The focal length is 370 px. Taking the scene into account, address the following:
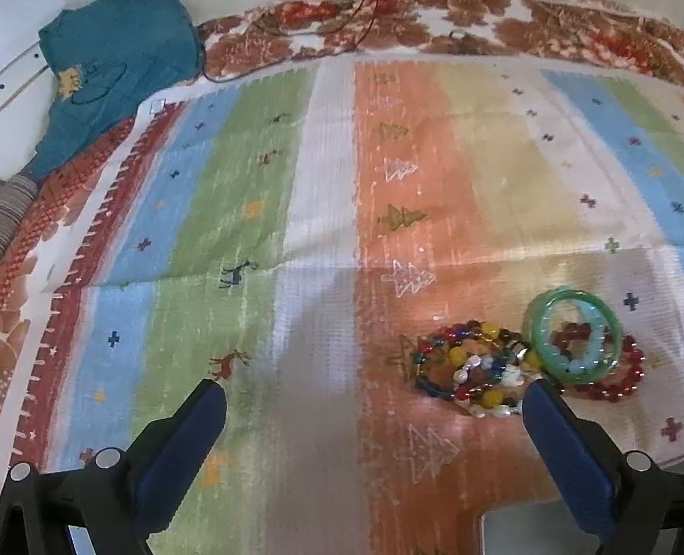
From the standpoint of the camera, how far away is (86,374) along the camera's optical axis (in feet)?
0.906

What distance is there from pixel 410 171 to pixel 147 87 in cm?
56.6

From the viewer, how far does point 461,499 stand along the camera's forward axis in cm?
19.0

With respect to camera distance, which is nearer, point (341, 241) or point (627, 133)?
point (341, 241)

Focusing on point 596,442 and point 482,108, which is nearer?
point 596,442

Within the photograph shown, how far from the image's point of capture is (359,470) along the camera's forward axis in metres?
0.206

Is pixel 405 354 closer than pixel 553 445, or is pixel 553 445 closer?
pixel 553 445

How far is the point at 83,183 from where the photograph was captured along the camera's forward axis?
476mm

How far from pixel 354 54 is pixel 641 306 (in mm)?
575

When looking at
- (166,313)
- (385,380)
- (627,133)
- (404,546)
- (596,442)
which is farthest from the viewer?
(627,133)

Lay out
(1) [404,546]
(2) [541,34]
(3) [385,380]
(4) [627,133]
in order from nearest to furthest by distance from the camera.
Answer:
(1) [404,546], (3) [385,380], (4) [627,133], (2) [541,34]

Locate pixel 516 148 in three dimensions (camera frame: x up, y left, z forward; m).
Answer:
(0.147, -0.193, 0.361)

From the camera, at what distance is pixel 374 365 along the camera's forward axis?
25.1cm

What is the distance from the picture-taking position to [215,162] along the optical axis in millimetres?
420

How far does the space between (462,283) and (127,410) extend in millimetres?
294

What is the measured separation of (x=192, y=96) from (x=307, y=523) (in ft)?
2.154

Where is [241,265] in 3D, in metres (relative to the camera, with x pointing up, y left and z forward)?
(0.010, 0.089, 0.315)

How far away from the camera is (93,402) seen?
258 mm

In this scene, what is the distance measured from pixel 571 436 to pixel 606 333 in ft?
0.666

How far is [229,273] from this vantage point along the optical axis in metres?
0.313

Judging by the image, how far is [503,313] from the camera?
0.258 m

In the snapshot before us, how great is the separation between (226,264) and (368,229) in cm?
13.1

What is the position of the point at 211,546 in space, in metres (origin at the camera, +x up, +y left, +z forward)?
(-0.176, 0.091, 0.182)
